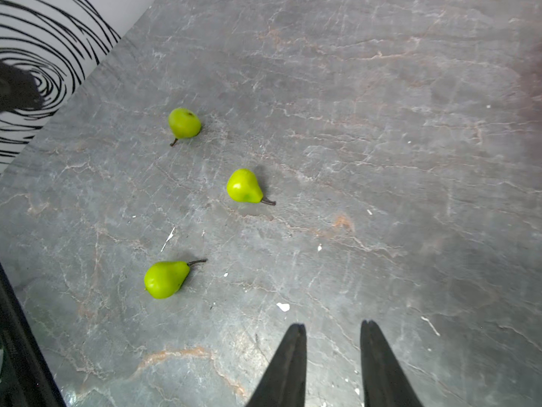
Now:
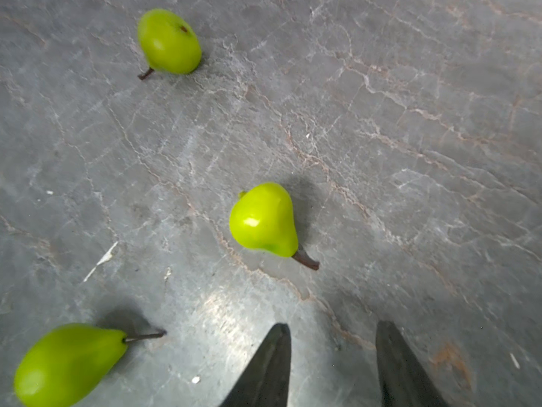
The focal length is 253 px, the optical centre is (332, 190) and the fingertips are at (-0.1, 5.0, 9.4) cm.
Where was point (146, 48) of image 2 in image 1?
[174, 128]
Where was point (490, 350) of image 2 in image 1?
[358, 211]
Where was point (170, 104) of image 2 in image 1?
[189, 153]
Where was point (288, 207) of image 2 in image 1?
[253, 176]
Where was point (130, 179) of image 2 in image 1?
[175, 196]
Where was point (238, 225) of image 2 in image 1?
[230, 188]
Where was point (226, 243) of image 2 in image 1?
[229, 208]
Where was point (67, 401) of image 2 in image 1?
[167, 291]
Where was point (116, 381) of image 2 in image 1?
[187, 290]
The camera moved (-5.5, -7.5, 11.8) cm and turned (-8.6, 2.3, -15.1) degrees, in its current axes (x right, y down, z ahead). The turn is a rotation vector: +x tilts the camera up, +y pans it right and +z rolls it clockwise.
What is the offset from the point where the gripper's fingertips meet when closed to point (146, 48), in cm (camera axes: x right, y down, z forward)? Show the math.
In image 1: (174, 128)
Lens distortion: small
Corrected for the turn = (174, 128) rotated by (8.6, -2.3, 15.1) degrees = (178, 39)
Disparity in x = 178 - 146 = 32 px
Pixels from centre = 178 - 332 = -154 px
Depth = (focal length × move right - pixels from centre × move ahead) / disparity = (253 × (-5.5) - (-154) × 11.8) / 32 = (-1391.5 - (-1817.2)) / 32 = 425.7 / 32 = 13.3 cm
Right of the camera ≈ -9.7 cm
Down from the camera ≈ -6.9 cm
From the fingertips = (right, down, depth) - fingertips = (-9.7, -6.9, 13.3) - (-0.1, 5.0, 9.4) = (-9.6, -11.9, 3.9) cm
Is that point where the fingertips would close? no
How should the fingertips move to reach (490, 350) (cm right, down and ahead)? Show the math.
In image 1: (358, 211)
Lens distortion: small
Corrected for the turn = (358, 211) rotated by (8.6, -2.3, 15.1) degrees = (346, 178)
Disparity in y = 178 - 350 = -172 px
Pixels from centre = 178 - 190 = -12 px
Depth = (focal length × move down - pixels from centre × move ahead) / disparity = (253 × (-7.5) - (-12) × 11.8) / (-172) = (-1897.5 - (-141.6)) / (-172) = -1755.9 / (-172) = 10.2 cm
Right of the camera ≈ 6.4 cm
Down from the camera ≈ 6.1 cm
From the fingertips = (right, down, depth) - fingertips = (6.4, 6.1, 10.2) - (-0.1, 5.0, 9.4) = (6.5, 1.1, 0.8) cm
Is that point where the fingertips would close? no
